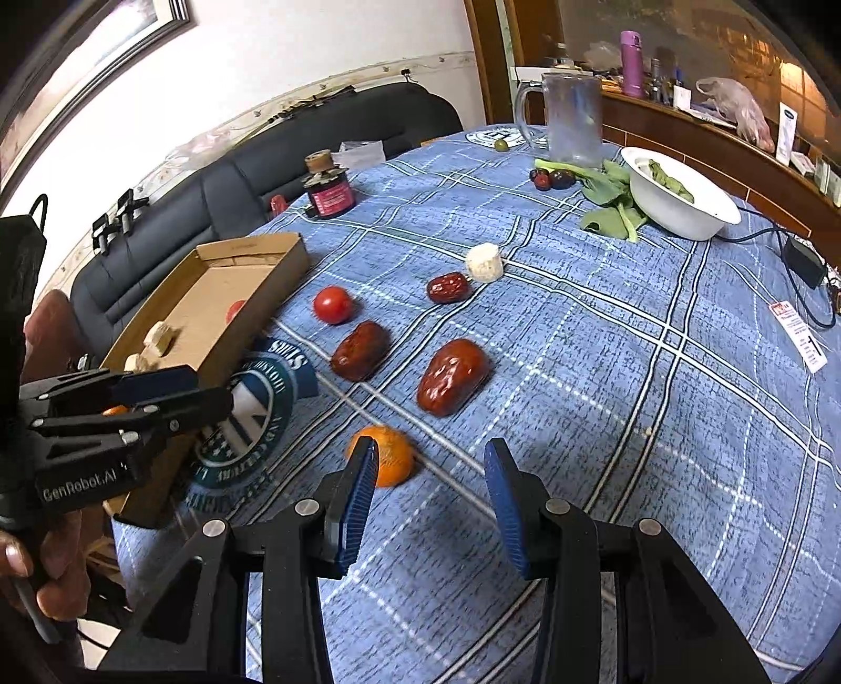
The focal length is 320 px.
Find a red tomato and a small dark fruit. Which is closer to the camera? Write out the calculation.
Red tomato: pixel (331, 305), depth ≈ 23.3 cm
Small dark fruit: pixel (562, 179), depth ≈ 32.6 cm
Comparison: 23.3 < 32.6
Closer to the camera: red tomato
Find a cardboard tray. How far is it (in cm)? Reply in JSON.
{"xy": [200, 288], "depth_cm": 33.4}
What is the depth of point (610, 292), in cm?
21.3
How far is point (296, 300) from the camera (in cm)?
27.5
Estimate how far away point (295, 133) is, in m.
0.896
